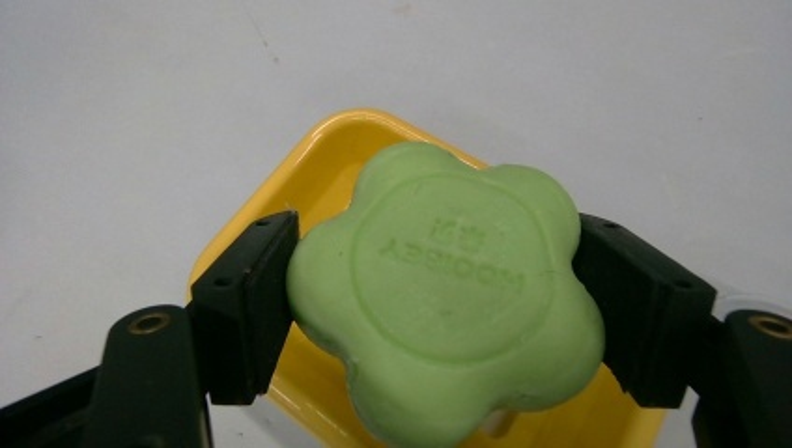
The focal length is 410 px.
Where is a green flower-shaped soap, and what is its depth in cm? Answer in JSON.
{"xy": [438, 294], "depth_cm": 6.9}
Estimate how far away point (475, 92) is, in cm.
18.8
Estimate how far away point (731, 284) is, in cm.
14.7
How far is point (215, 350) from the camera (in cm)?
6.8
